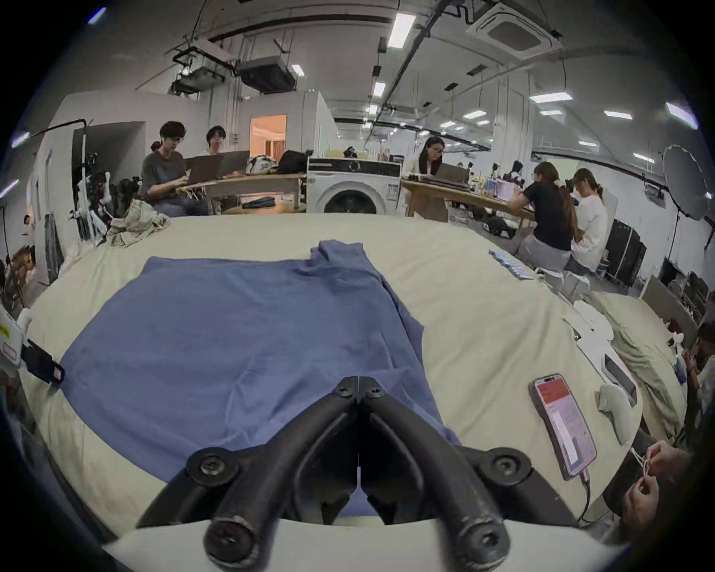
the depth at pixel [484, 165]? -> 16.5 ft
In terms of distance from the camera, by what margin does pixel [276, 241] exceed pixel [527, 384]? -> 1.2 ft
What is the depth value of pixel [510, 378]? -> 0.7 ft
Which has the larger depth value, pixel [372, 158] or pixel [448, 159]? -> Pixel [448, 159]
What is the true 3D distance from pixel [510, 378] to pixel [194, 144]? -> 21.7 ft
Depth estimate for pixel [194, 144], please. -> 11.6 ft
